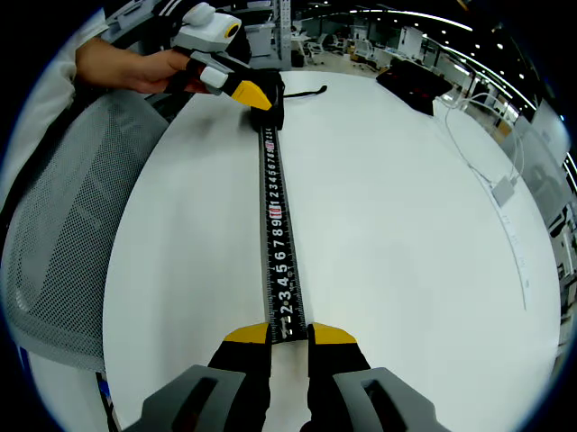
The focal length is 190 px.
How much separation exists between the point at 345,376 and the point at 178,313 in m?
0.138

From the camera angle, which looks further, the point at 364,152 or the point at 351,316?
the point at 364,152

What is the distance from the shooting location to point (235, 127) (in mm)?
253

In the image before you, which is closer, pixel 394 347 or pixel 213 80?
pixel 394 347

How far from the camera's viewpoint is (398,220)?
173 millimetres

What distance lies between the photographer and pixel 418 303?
0.133 meters

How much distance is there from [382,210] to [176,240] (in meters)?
0.206

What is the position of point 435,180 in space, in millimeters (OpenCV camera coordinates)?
(202, -68, 205)

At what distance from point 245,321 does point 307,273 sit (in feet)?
0.204

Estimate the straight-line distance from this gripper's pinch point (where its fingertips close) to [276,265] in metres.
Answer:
0.040

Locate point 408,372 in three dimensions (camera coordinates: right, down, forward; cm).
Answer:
(10.0, 12.3, 10.4)

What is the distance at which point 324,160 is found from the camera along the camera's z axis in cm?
21.1

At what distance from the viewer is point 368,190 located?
0.190m

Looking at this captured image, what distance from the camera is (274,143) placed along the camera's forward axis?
0.701 feet

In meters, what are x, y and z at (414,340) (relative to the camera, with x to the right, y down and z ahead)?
(0.105, 0.097, 0.118)

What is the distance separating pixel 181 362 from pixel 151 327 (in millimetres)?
43

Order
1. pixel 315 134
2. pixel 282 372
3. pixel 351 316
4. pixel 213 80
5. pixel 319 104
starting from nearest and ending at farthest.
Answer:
pixel 282 372 → pixel 351 316 → pixel 213 80 → pixel 315 134 → pixel 319 104

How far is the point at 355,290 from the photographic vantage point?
142mm

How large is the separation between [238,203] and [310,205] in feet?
0.229

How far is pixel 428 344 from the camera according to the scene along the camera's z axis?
0.114 metres

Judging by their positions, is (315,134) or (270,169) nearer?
(270,169)

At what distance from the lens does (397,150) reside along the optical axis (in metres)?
0.229

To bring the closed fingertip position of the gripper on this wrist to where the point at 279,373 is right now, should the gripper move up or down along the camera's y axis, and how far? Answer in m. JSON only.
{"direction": "down", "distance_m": 0.043}

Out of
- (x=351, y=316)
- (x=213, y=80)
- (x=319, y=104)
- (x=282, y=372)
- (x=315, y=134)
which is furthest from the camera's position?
(x=319, y=104)

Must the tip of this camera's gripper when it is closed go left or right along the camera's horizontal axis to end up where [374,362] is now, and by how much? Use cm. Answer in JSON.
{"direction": "right", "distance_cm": 6.1}

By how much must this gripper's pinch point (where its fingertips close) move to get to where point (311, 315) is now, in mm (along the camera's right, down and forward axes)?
(11, 3, 7)

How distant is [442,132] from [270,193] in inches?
16.23
